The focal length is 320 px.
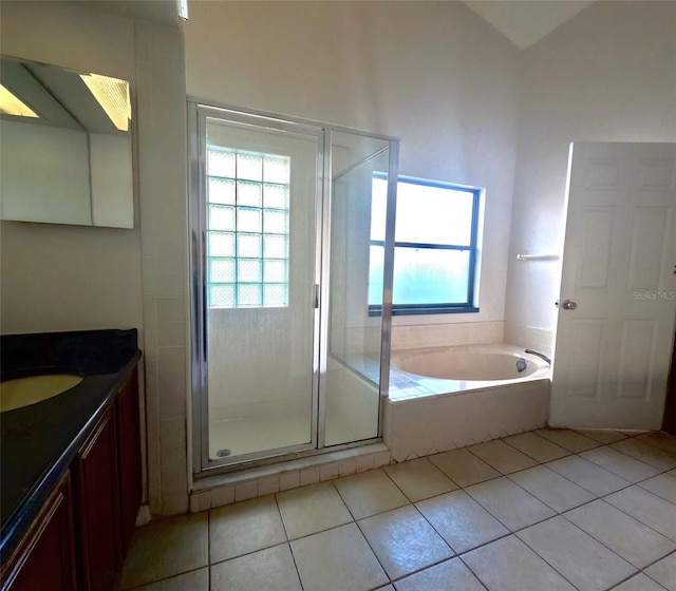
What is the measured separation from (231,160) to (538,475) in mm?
2621

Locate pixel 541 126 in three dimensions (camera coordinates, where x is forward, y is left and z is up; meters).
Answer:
(2.89, -1.82, 1.52)

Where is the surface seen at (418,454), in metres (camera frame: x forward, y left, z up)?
(2.00, -0.50, -0.98)

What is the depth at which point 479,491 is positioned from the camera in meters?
1.70

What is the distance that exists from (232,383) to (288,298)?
2.31ft

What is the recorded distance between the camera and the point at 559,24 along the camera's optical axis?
2707 mm

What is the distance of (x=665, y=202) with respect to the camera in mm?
2201

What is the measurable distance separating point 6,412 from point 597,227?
3082 millimetres

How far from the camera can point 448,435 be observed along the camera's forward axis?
6.81ft

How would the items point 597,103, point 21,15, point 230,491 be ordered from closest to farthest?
point 21,15 < point 230,491 < point 597,103

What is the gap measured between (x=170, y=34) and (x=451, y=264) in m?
2.64

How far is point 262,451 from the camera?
5.98 ft

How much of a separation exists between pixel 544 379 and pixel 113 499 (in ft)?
8.53

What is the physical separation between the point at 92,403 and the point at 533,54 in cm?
400

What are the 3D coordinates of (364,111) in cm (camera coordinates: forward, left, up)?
(248, -21, 142)

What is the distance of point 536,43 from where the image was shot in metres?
2.87

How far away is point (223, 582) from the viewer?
3.90 ft

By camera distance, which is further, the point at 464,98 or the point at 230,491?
the point at 464,98

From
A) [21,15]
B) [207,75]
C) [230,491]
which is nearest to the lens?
[21,15]

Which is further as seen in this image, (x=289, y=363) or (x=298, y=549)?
(x=289, y=363)

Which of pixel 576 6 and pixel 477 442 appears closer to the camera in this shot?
pixel 477 442

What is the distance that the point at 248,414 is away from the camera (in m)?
2.28

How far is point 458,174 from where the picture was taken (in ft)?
9.48
